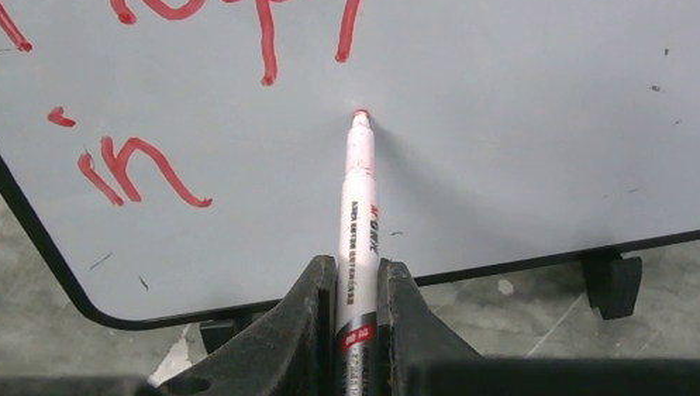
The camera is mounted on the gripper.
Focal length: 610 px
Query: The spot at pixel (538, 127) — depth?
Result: 19.7 cm.
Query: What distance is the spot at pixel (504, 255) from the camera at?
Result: 23.9 cm.
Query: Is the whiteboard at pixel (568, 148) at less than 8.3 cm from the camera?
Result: No.
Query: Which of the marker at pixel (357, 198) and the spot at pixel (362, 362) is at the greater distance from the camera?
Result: The marker at pixel (357, 198).
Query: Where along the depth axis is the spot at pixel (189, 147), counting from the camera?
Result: 18.9 cm.
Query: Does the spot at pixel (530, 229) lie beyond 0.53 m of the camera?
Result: No.
